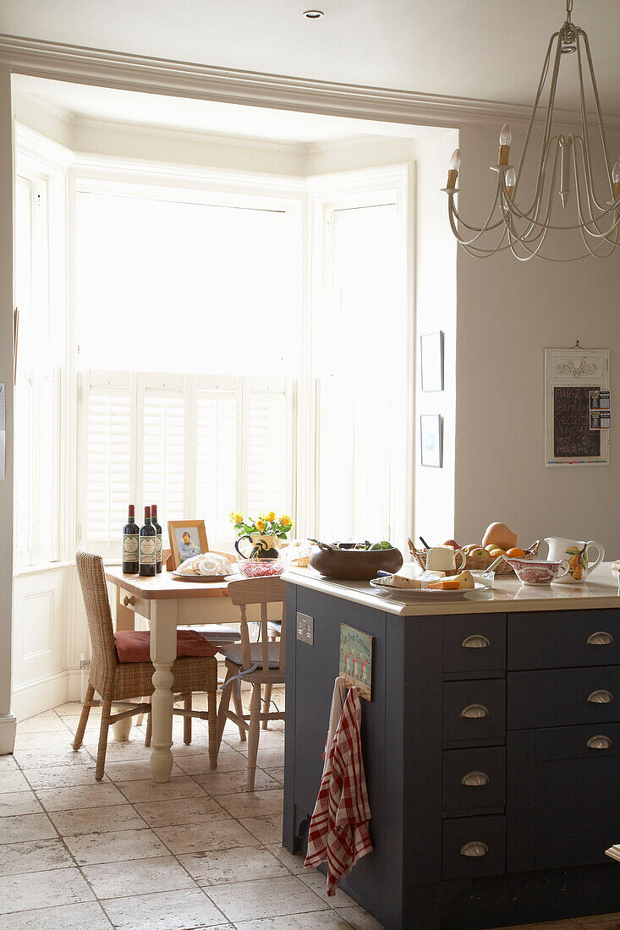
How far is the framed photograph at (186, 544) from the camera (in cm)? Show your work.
Edges: (175, 520), (175, 570)
Real size ~ 24.4 cm
Apparent size = 570 - 520 = 50 px
Focal length ~ 930 px
Distance from the camera = focal length * real size / apparent size = 930 * 24.4 / 50 = 453.8 cm
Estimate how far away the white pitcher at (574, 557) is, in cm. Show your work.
Edges: (546, 557), (604, 557)
Real size ~ 17.2 cm
Apparent size = 604 - 546 = 58 px
Distance from the camera = focal length * real size / apparent size = 930 * 17.2 / 58 = 275.8 cm
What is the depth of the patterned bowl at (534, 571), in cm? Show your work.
Edges: (508, 564), (569, 567)
Real size ~ 18.5 cm
Apparent size = sqrt((569 - 508)**2 + (567 - 564)**2) = 61 px
Distance from the camera = focal length * real size / apparent size = 930 * 18.5 / 61 = 282.0 cm
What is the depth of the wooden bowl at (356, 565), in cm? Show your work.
Edges: (309, 563), (402, 565)
Real size ~ 28.8 cm
Apparent size = sqrt((402 - 309)**2 + (565 - 563)**2) = 93 px
Distance from the camera = focal length * real size / apparent size = 930 * 28.8 / 93 = 288.0 cm
